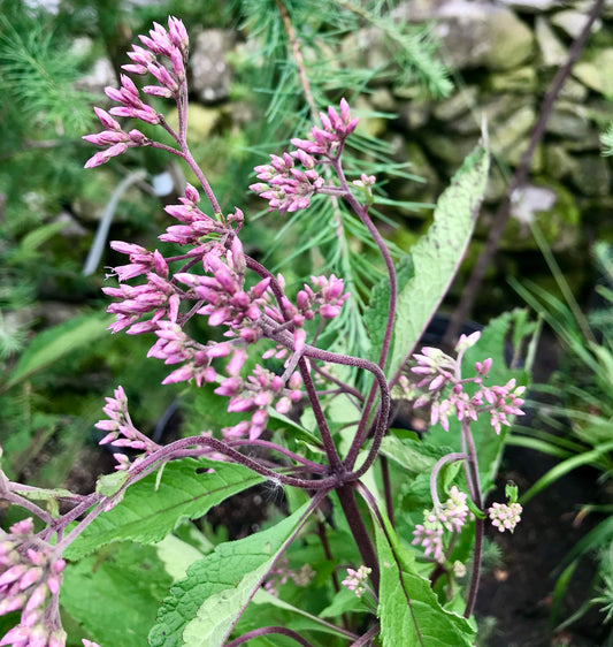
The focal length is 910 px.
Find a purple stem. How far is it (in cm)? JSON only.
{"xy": [391, 310], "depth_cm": 38.3}
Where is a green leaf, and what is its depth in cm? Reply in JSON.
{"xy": [438, 255], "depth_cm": 43.4}
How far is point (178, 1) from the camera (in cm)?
60.9
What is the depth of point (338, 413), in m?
0.47
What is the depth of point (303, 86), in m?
0.53
